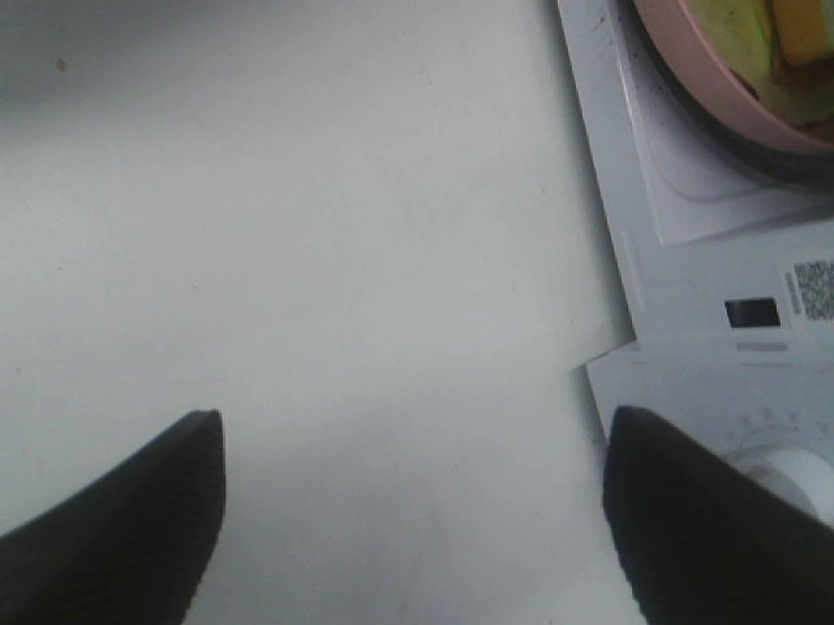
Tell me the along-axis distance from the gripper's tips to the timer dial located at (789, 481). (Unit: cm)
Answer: 7.2 cm
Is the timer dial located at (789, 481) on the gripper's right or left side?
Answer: right
